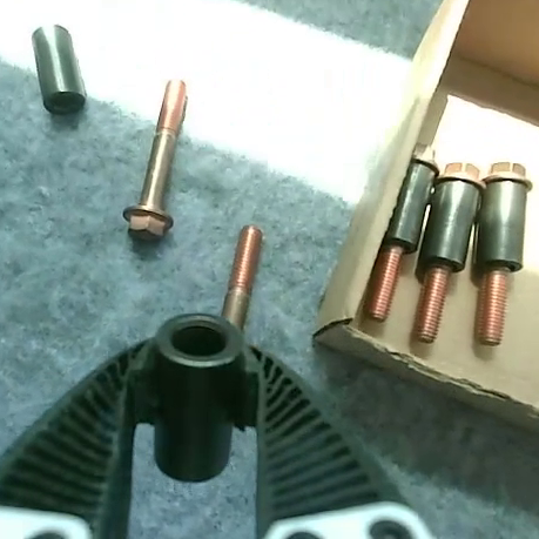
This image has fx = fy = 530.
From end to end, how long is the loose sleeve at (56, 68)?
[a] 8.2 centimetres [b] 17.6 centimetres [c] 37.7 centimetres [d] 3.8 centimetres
d
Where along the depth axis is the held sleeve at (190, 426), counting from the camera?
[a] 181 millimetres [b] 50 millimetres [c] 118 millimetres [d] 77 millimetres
c
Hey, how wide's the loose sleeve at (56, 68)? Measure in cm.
1.7 centimetres
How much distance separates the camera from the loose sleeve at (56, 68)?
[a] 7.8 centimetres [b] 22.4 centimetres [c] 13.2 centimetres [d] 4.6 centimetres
b
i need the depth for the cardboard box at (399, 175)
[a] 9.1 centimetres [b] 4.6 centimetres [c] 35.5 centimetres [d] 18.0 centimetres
d
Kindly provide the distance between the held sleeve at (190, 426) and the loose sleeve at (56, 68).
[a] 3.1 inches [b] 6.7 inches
b
